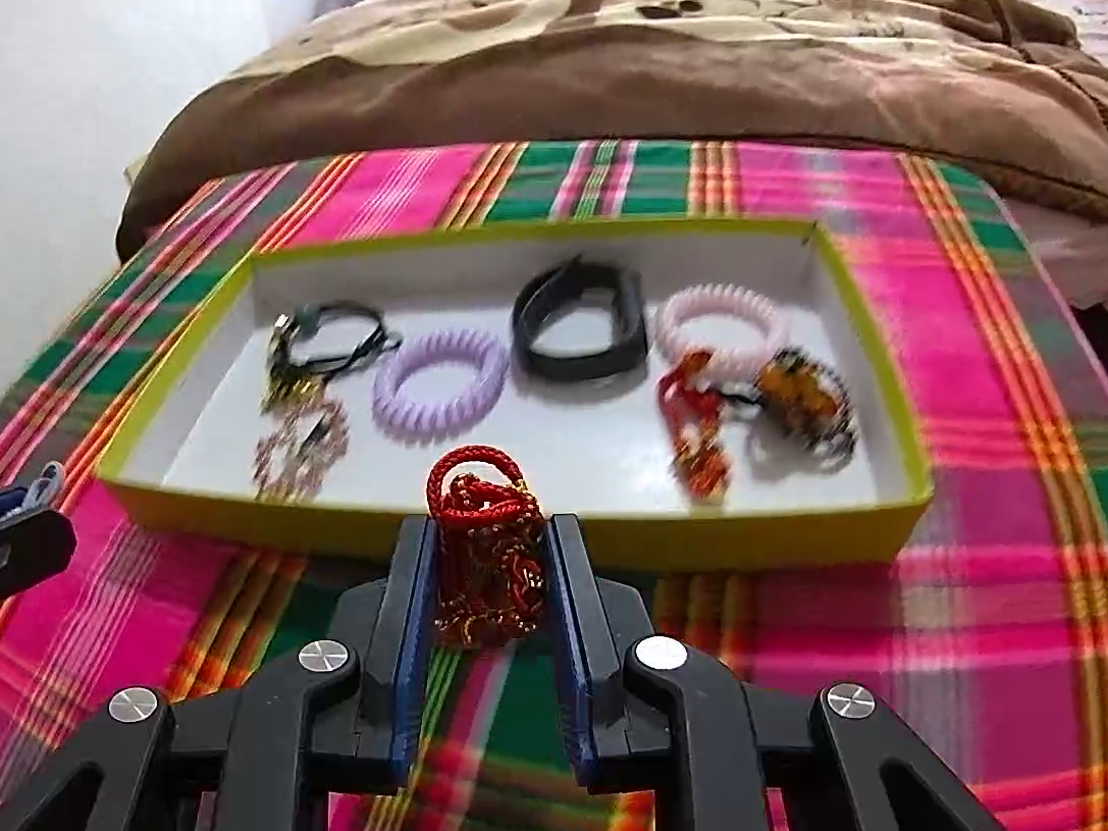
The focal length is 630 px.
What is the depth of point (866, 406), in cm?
19.2
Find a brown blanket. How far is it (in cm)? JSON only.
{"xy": [876, 54], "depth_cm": 69.5}
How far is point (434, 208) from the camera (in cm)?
37.2
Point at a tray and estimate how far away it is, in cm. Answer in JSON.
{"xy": [592, 446], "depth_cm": 21.5}
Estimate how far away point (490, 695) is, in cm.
15.8
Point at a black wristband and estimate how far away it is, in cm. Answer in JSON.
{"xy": [570, 279], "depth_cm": 27.0}
